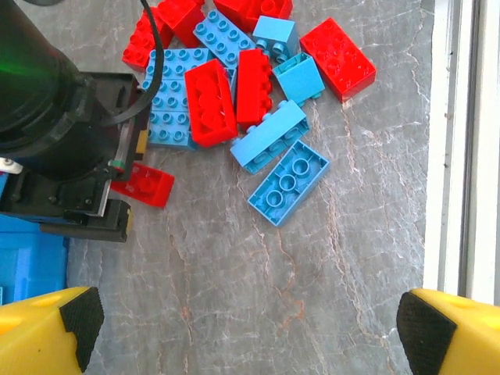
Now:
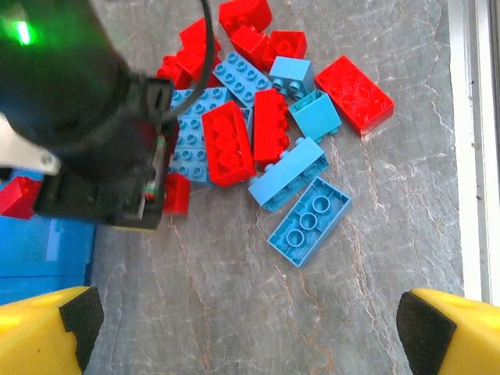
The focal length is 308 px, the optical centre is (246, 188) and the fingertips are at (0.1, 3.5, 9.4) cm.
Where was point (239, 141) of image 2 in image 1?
[222, 102]
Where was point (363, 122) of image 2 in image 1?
[345, 87]
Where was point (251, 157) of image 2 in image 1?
[234, 118]
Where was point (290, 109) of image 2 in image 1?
[274, 71]
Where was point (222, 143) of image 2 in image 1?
[205, 102]
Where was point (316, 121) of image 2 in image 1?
[300, 84]
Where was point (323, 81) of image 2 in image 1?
[308, 44]
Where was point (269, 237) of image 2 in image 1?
[249, 198]
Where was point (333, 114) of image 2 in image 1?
[317, 78]
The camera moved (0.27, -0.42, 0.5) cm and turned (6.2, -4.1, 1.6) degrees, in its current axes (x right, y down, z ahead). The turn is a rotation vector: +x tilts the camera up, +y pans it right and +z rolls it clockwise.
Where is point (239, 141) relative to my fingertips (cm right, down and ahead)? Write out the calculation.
In image 1: (222, 102)
Lens distortion: small
Corrected for the turn = (222, 102) rotated by (-6.2, 4.1, -1.6) degrees = (243, 138)
Disparity in x = 243 − 239 = 4 px, too small to triangulate
Depth ≈ 23.9 cm
Right of the camera = (x − centre x) × depth ÷ focal length = (239 − 246) × 23.9 ÷ 308 = -0.5 cm
Down from the camera = (y − centre y) × depth ÷ focal length = (141 − 188) × 23.9 ÷ 308 = -3.6 cm
From the fingertips = (right, down, depth) − fingertips = (-0.5, -3.6, 23.9) − (0.1, 3.5, 9.4) = (-0.6, -7.1, 14.5) cm
Between the fingers? no
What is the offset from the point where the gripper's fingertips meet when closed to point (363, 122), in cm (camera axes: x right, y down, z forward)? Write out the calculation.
In image 1: (345, 87)
Lens distortion: small
Corrected for the turn = (345, 87) rotated by (-6.2, 4.1, -1.6) degrees = (364, 118)
Disparity in y = 118 − 122 = -4 px, too small to triangulate
Depth ≈ 23.8 cm
Right of the camera = (x − centre x) × depth ÷ focal length = (363 − 246) × 23.8 ÷ 308 = 9.0 cm
Down from the camera = (y − centre y) × depth ÷ focal length = (122 − 188) × 23.8 ÷ 308 = -5.1 cm
From the fingertips = (right, down, depth) − fingertips = (9.0, -5.1, 23.8) − (0.1, 3.5, 9.4) = (8.9, -8.6, 14.4) cm
Between the fingers? no
